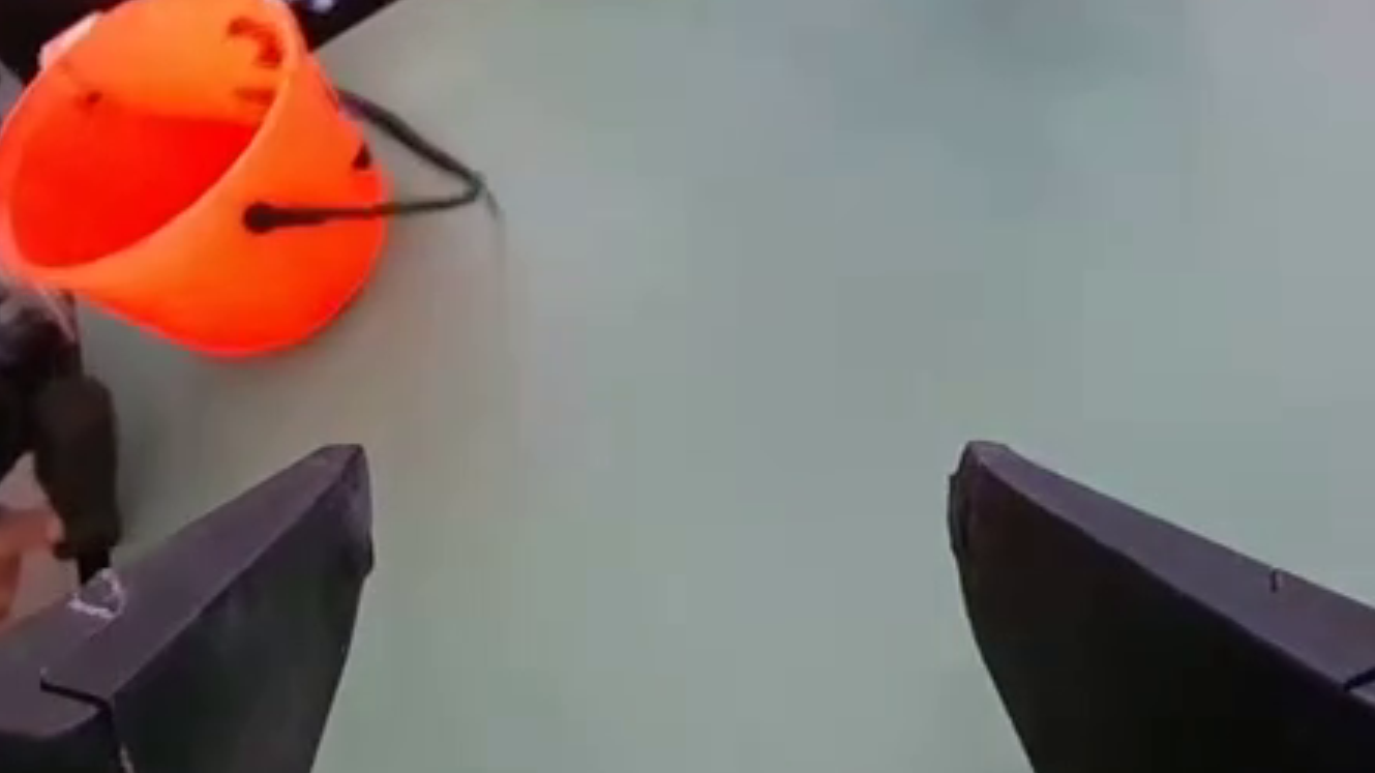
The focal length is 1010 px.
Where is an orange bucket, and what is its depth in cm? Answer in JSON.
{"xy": [175, 128], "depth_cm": 57.9}
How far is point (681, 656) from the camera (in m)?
0.415
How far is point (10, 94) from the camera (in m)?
0.626
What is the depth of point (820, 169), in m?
0.496
